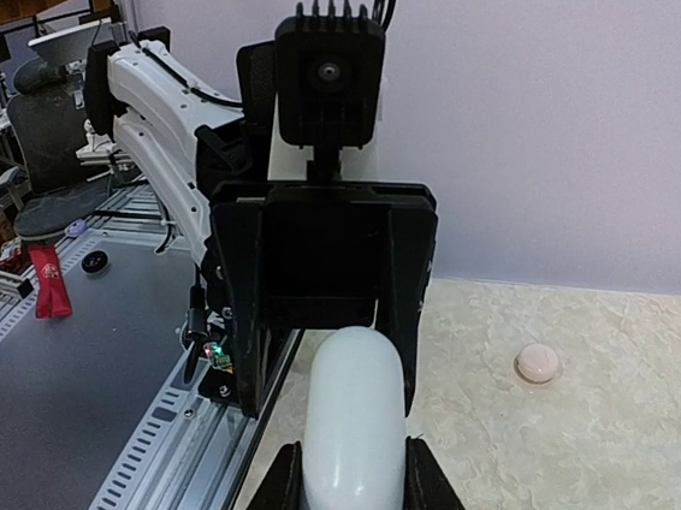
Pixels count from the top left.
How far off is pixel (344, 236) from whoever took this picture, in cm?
~17.5 cm
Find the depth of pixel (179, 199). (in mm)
~387 mm
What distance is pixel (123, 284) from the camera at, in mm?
~589 mm
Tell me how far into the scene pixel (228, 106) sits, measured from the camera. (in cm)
~32.5 cm
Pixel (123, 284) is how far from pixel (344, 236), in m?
~0.543 m
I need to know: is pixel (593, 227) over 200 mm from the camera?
Yes
